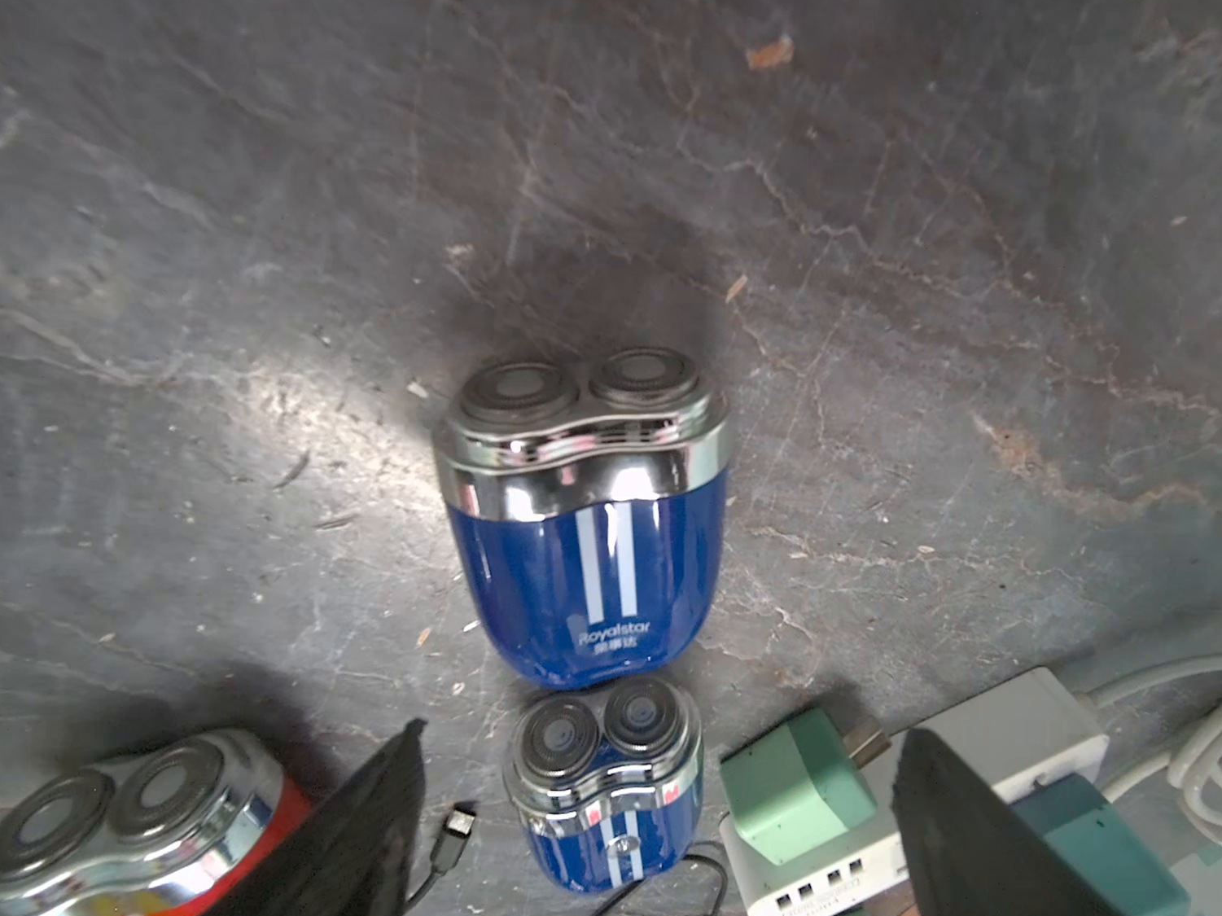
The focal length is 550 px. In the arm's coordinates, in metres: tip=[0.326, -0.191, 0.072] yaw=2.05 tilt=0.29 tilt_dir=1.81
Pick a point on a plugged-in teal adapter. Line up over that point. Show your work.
Plugged-in teal adapter: at (799, 795)
Going straight down, the gripper lands at: (624, 658)
Gap right in the image ~ 0.060 m
Gap up in the image ~ -0.095 m
Image right, in the arm's axes = (cos(yaw), sin(yaw)) = (cos(2.05), sin(2.05)) = (-0.461, 0.887)
Image up, in the arm's axes = (-sin(yaw), cos(yaw)) = (-0.887, -0.461)
Move = gap right * image right + gap up * image up = 0.060 * (-0.461, 0.887) + (-0.095) * (-0.887, -0.461) = (0.057, 0.097) m
New position = tip + move = (0.326, -0.191) + (0.057, 0.097) = (0.383, -0.094) m
Distance to move = sqrt(0.057**2 + 0.097**2) = 0.113 m
Lined up already (within 0.02 m)? 0.113 >= 0.02, so no
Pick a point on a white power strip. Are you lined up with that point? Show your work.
White power strip: at (1022, 731)
Going straight down, the gripper lands at: (624, 658)
Gap right in the image ~ 0.164 m
Gap up in the image ~ -0.110 m
Image right, in the arm's axes = (cos(yaw), sin(yaw)) = (cos(2.05), sin(2.05)) = (-0.461, 0.887)
Image up, in the arm's axes = (-sin(yaw), cos(yaw)) = (-0.887, -0.461)
Move = gap right * image right + gap up * image up = 0.164 * (-0.461, 0.887) + (-0.110) * (-0.887, -0.461) = (0.022, 0.196) m
New position = tip + move = (0.326, -0.191) + (0.022, 0.196) = (0.348, 0.005) m
Distance to move = sqrt(0.022**2 + 0.196**2) = 0.197 m
Lined up (within 0.02 m)? 0.197 >= 0.02, so no
